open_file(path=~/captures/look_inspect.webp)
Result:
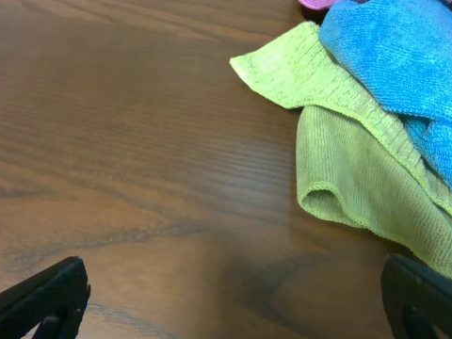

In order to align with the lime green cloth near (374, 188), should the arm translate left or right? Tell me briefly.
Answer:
Confirmed: right.
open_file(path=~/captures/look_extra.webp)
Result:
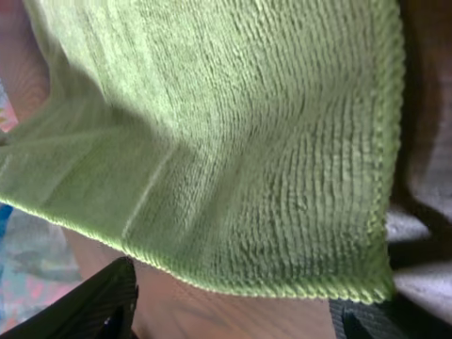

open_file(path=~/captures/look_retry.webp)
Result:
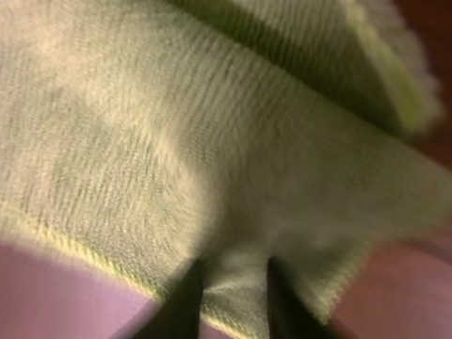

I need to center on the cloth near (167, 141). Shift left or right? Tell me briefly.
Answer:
Left, as far as I can tell.
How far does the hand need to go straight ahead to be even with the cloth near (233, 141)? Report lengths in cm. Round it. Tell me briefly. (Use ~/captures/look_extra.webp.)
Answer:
Close to 3 centimetres.
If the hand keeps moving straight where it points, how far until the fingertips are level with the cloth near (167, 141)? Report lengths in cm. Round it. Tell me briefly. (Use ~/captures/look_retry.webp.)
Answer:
2 centimetres from the fingertips.
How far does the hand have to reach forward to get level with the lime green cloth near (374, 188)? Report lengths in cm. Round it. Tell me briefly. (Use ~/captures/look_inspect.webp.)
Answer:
Estimated 10 centimetres.
